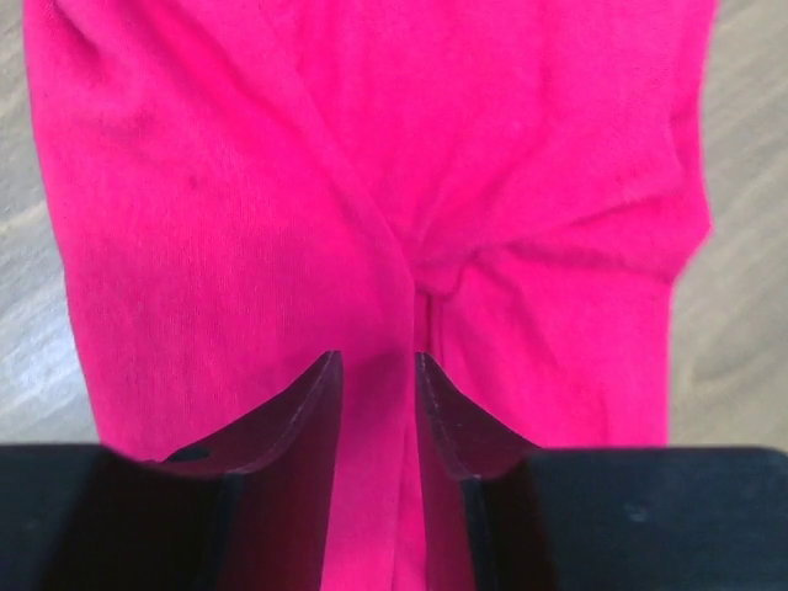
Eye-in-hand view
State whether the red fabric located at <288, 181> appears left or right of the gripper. left
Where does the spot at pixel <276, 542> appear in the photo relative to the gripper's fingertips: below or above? below
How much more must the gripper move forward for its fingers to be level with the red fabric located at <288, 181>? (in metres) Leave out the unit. 0.048
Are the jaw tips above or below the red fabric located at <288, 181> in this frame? below
